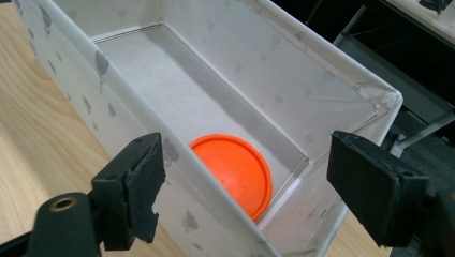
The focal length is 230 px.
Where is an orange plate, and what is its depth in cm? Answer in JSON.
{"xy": [233, 160], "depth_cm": 37.1}
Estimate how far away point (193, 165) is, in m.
0.161
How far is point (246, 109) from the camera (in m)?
0.461
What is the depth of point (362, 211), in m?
0.078
